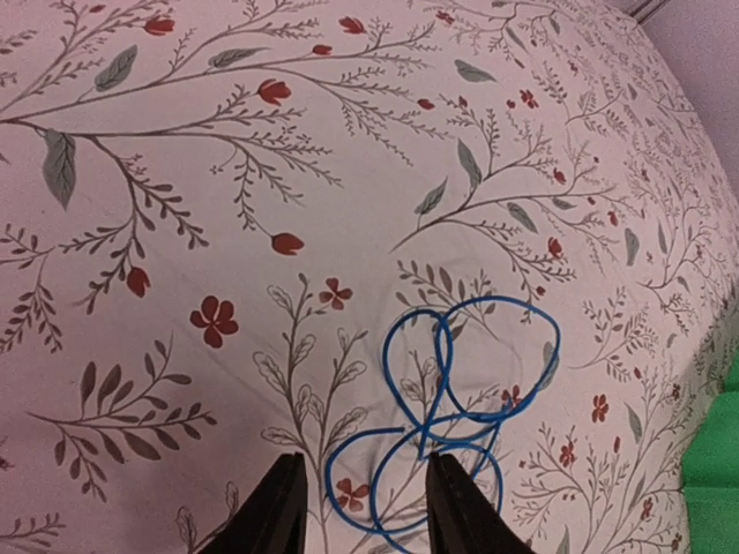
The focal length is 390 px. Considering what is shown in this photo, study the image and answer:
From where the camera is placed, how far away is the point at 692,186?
329 mm

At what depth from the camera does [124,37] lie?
0.14 metres

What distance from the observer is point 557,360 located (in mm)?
179

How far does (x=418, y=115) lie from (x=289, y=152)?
0.07 m

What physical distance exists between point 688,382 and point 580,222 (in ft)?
0.55

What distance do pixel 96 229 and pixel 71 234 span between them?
11 millimetres

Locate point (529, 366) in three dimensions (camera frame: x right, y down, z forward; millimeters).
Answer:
(77, 45, 171)

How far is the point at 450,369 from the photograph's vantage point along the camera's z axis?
0.512ft

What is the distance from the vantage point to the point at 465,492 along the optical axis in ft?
0.24

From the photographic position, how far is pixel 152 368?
0.12 meters

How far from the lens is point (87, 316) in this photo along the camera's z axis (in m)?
0.11

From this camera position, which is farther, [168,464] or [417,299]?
[417,299]

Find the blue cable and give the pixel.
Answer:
[437,418]

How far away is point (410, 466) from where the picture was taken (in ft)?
0.45

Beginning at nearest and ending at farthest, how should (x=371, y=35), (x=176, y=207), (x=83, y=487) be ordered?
1. (x=83, y=487)
2. (x=176, y=207)
3. (x=371, y=35)

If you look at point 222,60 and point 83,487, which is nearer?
point 83,487

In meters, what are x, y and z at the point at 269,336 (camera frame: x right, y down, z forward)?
(-0.034, 0.023, 0.134)

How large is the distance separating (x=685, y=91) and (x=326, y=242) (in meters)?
0.72
